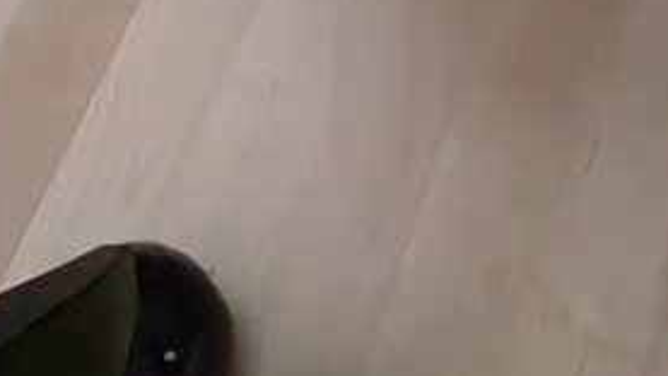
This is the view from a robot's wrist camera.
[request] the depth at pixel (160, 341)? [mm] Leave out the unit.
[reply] 238
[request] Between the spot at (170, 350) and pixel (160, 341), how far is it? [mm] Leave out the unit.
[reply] 4
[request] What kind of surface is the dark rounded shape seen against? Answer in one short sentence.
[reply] The dark rounded shape is seen against a pale surface that looks like wood.
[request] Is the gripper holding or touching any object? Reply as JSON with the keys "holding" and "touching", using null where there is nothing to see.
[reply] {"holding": null, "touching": null}
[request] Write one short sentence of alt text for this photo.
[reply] A slightly blurry view of a pale wood-grain surface with a dark, rounded shape in the bottom-left corner.
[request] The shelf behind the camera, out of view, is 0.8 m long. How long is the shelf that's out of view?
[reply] 0.8 m
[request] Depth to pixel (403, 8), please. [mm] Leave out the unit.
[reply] 325
